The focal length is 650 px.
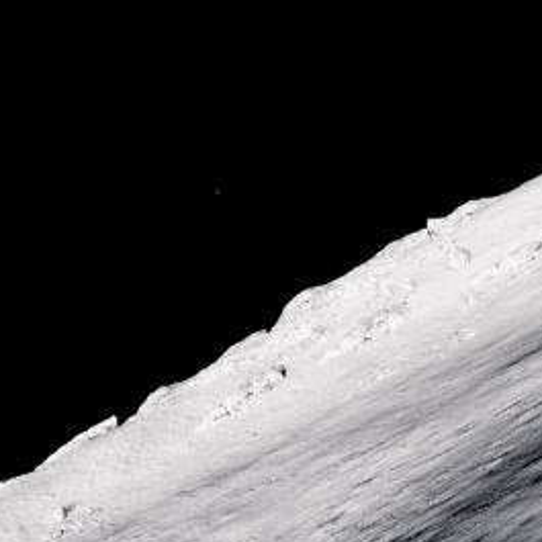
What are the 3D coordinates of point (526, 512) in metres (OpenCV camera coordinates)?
(4.22, 4.08, 10.72)

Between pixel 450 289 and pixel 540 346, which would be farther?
pixel 450 289

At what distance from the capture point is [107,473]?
70.7 meters

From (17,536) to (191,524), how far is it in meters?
30.4

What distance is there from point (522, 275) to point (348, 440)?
3220 cm

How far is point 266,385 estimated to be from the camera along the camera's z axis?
244 feet

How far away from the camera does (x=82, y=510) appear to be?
2498 inches

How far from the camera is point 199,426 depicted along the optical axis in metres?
72.9

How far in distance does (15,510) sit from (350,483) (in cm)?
5408

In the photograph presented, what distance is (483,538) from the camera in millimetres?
10850

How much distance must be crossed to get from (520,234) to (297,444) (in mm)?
37430

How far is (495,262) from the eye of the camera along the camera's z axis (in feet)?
231

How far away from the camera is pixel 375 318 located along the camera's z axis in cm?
7598

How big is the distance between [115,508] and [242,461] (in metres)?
14.4

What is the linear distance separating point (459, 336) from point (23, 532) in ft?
155

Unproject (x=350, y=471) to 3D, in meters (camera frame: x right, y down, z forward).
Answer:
(4.05, 10.52, 32.92)

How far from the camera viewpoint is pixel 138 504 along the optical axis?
6018cm

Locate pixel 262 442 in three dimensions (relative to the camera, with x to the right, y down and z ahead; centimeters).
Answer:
(-90, 1698, 6166)

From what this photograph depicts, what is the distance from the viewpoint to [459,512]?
46.7ft
